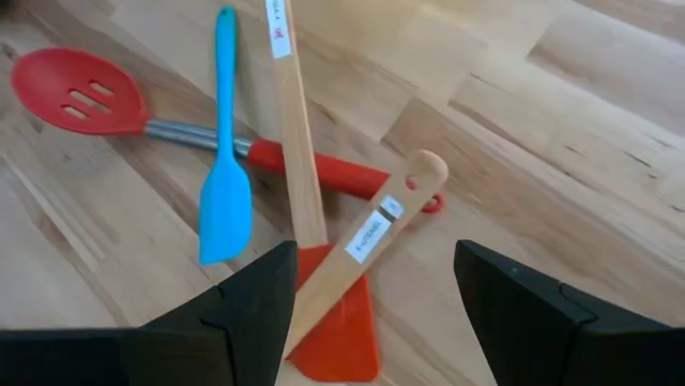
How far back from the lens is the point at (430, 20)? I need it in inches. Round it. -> 9 in
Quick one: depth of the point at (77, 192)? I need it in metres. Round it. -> 0.31 m
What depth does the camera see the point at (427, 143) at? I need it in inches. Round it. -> 9 in
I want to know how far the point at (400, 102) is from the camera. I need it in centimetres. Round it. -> 23 cm
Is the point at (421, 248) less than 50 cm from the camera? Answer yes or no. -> yes
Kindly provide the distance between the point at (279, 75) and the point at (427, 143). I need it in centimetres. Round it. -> 10 cm
